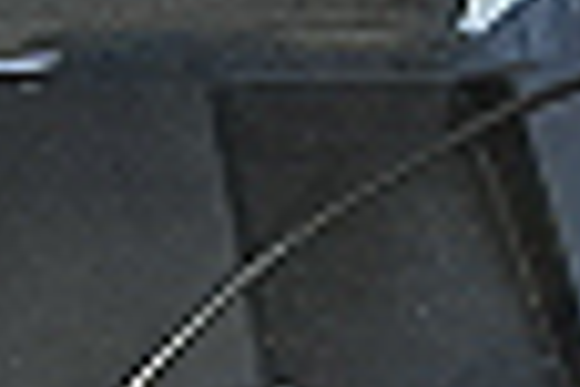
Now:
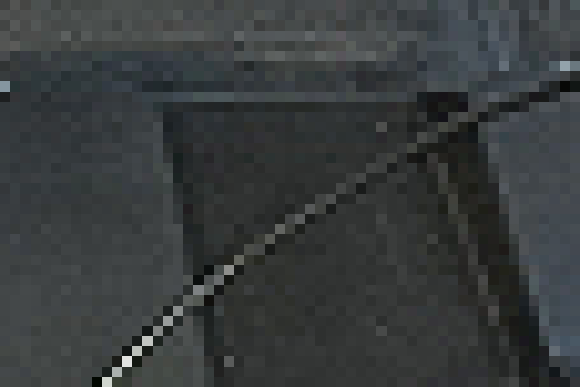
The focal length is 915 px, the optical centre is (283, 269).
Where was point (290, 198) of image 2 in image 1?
[336, 182]
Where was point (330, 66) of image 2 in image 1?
[367, 51]
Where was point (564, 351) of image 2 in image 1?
out of view
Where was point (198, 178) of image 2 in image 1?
[244, 158]
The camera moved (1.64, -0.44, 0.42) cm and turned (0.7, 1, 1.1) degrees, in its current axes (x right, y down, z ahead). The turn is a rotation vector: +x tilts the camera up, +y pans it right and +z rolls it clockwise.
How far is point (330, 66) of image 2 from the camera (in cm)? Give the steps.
Same point in image 1: (367, 51)
Lens distortion: small
With the camera's turn undone = (367, 51) rotated by (-0.7, -1, -1.1) degrees = (347, 62)
Parallax in x = 347 - 330 = 17 px
Pixels from centre = 347 - 283 = 64 px
Depth = (focal length · move right - pixels from centre · move ahead) / parallax = (915 · 1.64 - 64 · 0.42) / 17 = (1500.6 - 26.88) / 17 = 1473.72 / 17 = 86.7 cm
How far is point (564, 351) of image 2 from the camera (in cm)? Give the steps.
Same point in image 1: out of view, so can't triangulate
Depth by eye ≈ 51.3 cm
